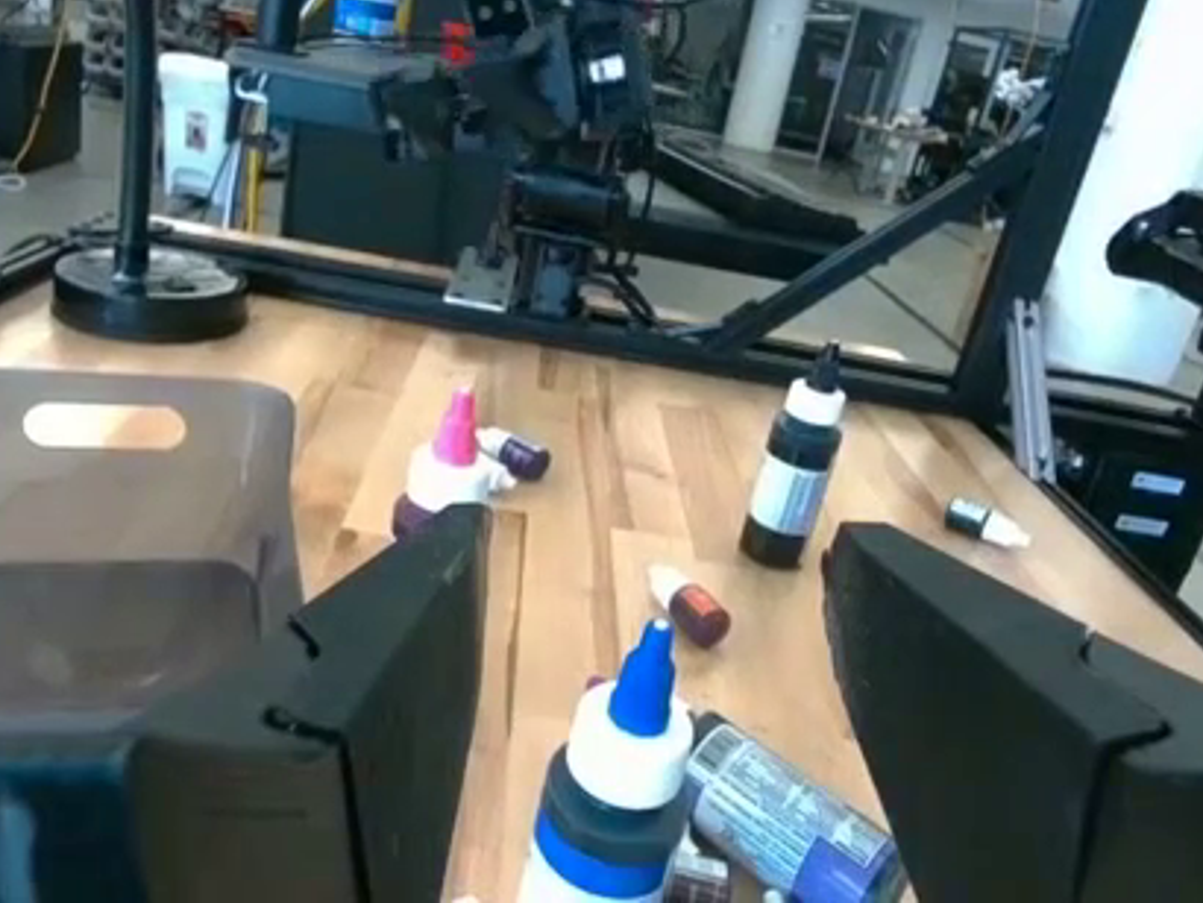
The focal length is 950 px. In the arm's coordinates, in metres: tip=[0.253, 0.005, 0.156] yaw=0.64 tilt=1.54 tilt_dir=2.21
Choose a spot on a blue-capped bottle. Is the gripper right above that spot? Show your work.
Blue-capped bottle: at (623, 763)
Spot straight below the gripper: below the image
Offset right in the image ≈ 0.019 m
Offset up in the image ≈ 0.073 m
Image right, in the arm's axes = (cos(yaw), sin(yaw)) = (cos(0.64), sin(0.64)) = (0.802, 0.597)
Image up, in the arm's axes = (-sin(yaw), cos(yaw)) = (-0.597, 0.802)
Move = offset right × image right + offset up × image up = 0.019 × (0.802, 0.597) + 0.073 × (-0.597, 0.802) = (-0.028, 0.070) m
Target = tip + move = (0.253, 0.005) + (-0.028, 0.070) = (0.225, 0.075) m
Length of the move = √((-0.028)² + 0.070²) = 0.075 m
Lined up (within 0.02 m)? 0.075 ≥ 0.02, so no
